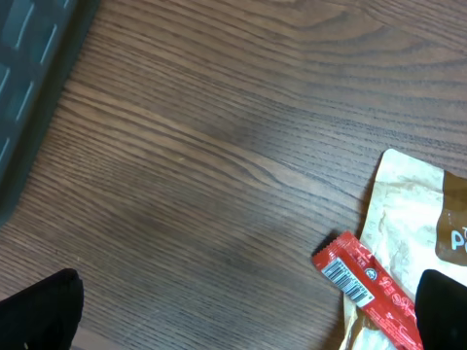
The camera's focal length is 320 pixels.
Suppose the red bar wrapper were carried across to the other side of the gripper. Would the gripper then be to the left of it, as the camera sees it?
no

In a mirrored copy of this image, which would be further right, the brown snack pouch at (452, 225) or the red bar wrapper?
the red bar wrapper

If I crop the image to keep only what lies left of the gripper, will the brown snack pouch still be in the crop?
no

